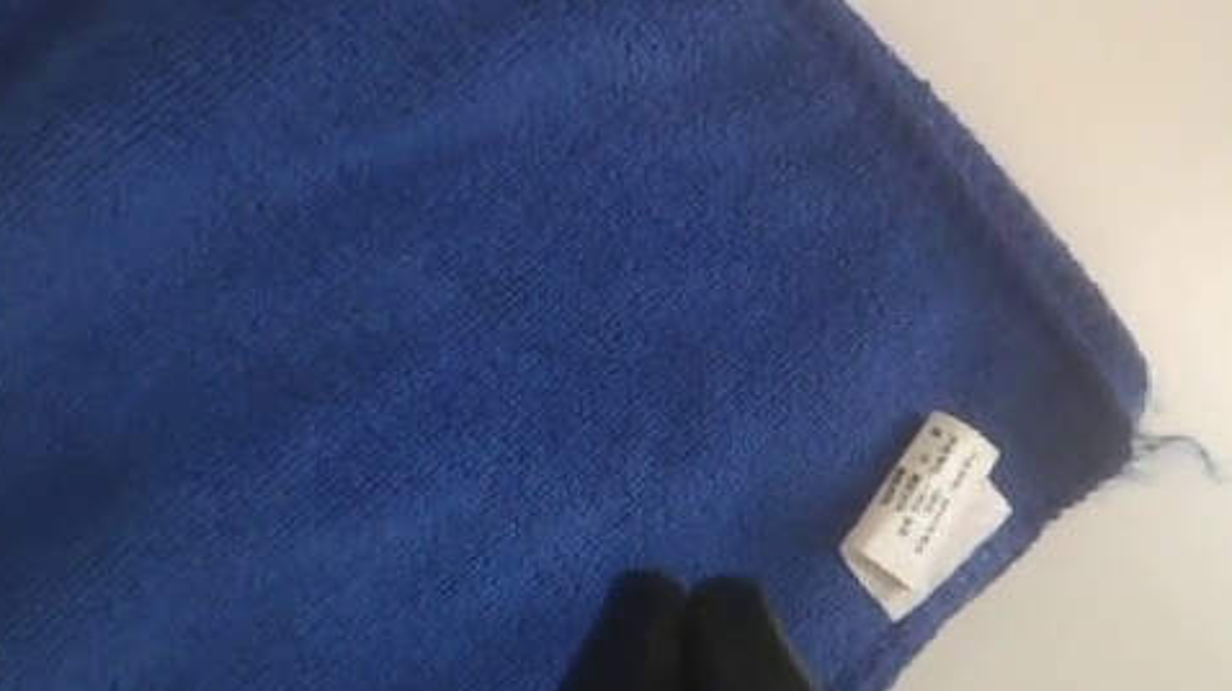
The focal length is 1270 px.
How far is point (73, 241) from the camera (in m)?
0.157
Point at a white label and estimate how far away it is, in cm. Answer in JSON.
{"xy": [924, 511], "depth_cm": 19.8}
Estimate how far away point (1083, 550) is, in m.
0.206
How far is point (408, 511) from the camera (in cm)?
17.4
